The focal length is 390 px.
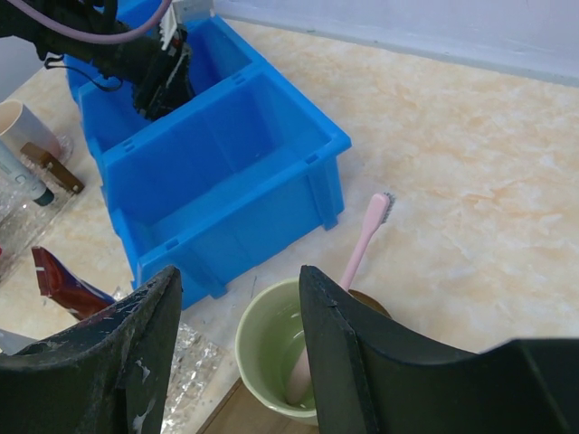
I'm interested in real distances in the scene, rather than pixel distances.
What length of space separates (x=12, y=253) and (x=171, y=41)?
1.176ft

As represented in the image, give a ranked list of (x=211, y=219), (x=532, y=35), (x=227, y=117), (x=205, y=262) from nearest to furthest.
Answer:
(x=211, y=219) → (x=205, y=262) → (x=227, y=117) → (x=532, y=35)

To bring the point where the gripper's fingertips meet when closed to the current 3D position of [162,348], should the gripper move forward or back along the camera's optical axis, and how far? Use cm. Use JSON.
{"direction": "back", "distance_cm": 3.8}

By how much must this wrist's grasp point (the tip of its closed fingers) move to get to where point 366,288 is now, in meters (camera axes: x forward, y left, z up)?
(0.228, -0.090, -0.046)

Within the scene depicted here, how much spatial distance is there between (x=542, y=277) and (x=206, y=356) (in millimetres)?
304

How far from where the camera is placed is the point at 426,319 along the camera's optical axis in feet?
1.147

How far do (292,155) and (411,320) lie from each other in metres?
0.231

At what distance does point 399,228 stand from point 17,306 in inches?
18.35

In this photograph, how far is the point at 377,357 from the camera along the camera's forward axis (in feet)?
0.218

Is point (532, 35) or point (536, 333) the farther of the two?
point (532, 35)

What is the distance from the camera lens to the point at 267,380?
278 millimetres

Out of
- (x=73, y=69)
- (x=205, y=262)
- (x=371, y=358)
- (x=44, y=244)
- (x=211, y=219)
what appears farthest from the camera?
(x=73, y=69)

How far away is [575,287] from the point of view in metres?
0.339

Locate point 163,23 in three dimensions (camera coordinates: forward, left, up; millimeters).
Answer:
(433, 144, 221)

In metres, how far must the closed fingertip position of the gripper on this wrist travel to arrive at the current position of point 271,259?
0.267

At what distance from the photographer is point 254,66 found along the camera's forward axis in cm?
41.4

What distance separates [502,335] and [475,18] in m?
0.371

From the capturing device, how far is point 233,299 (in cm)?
39.9

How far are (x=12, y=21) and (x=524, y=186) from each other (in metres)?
0.505

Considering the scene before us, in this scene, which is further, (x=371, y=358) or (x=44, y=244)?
(x=44, y=244)

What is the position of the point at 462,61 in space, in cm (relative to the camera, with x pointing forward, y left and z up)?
(52.2, -22.0, 20.0)

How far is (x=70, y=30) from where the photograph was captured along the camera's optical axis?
347 mm

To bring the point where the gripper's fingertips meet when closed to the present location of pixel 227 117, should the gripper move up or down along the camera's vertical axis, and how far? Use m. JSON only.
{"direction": "up", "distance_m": 0.130}

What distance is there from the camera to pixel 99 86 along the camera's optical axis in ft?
1.548

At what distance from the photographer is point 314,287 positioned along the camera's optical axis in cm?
11.9

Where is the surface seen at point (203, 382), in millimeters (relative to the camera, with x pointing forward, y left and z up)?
(357, 81, -154)

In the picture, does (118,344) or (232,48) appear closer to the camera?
(118,344)
